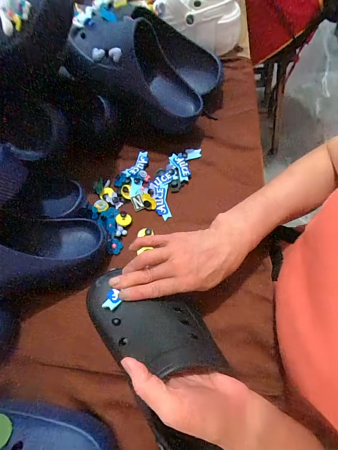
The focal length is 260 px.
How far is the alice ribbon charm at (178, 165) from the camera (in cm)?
44.4
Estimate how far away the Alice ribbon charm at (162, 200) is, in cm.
41.9
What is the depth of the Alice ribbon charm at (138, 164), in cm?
45.1
